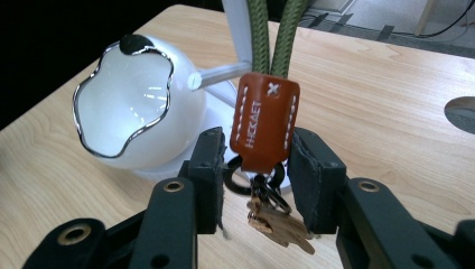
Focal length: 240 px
Please work out how wide the brown tag is. Use m. 0.022 meters
What's the span of the brown tag along its longest direction (m)? 0.036 meters
